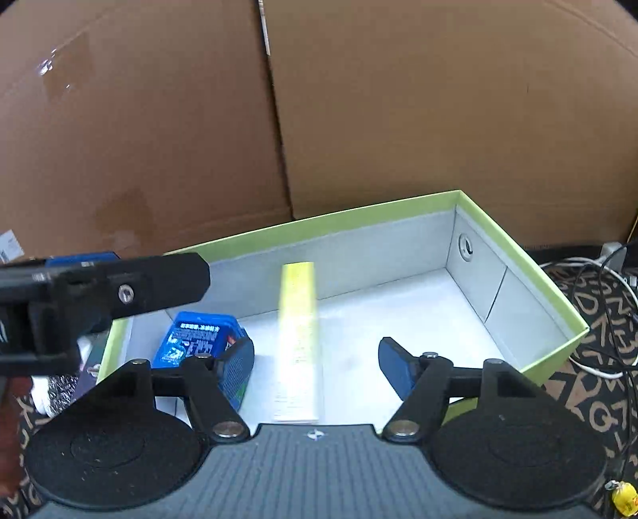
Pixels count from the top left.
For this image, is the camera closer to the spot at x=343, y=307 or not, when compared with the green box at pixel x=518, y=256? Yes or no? No
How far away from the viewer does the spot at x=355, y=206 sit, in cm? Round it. Approximately 26 cm
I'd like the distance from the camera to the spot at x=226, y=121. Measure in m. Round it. Approximately 0.21 m
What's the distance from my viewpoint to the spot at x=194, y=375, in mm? Approximately 79 mm
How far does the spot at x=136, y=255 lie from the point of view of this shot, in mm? Approximately 278 mm
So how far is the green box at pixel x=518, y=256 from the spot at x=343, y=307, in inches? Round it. Approximately 6 in
